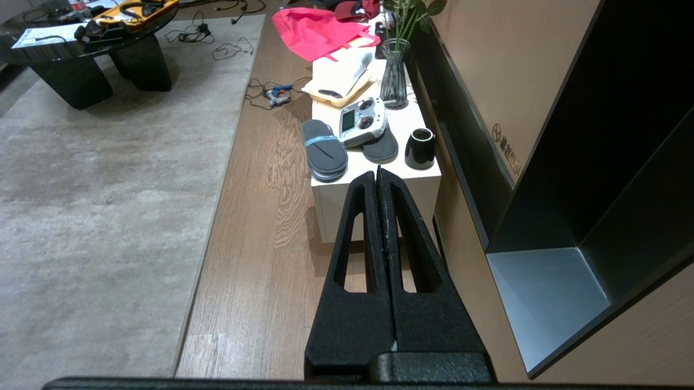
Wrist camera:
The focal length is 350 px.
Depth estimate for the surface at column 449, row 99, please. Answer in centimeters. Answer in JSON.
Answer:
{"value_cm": 110.6}
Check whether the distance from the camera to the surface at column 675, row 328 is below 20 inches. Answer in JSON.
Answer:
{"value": true}
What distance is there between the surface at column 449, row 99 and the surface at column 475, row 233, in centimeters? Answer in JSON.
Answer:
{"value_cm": 44.3}
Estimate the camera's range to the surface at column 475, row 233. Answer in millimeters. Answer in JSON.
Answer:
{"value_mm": 931}
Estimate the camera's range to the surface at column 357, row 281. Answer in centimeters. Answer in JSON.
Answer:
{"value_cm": 120.9}
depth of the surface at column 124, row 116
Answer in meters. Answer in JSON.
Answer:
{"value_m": 1.960}
